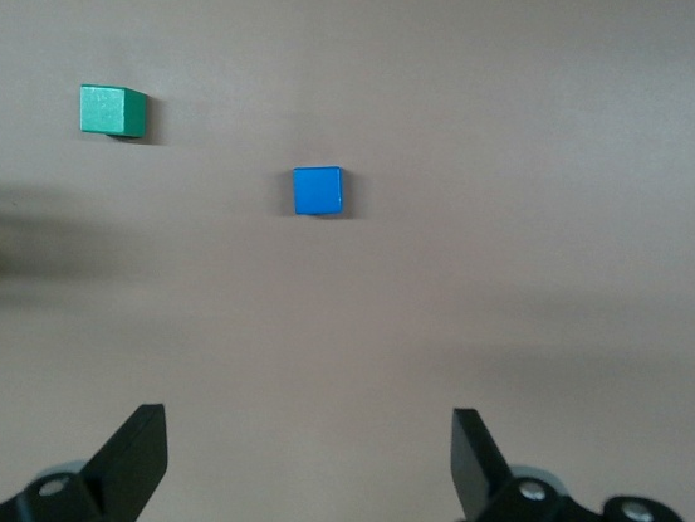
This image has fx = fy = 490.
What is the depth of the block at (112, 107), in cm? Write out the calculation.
Physical size ≈ 5.0 cm
Edges: (111, 134), (114, 87)
Size in the image = sqrt((114 - 111)^2 + (134 - 87)^2) = 47 px
Distance from the camera = focal length * physical size / size in the image = 490 * 5.0 / 47 = 52.1 cm
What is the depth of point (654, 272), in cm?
56.8
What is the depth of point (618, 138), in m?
0.549
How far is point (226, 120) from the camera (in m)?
0.561
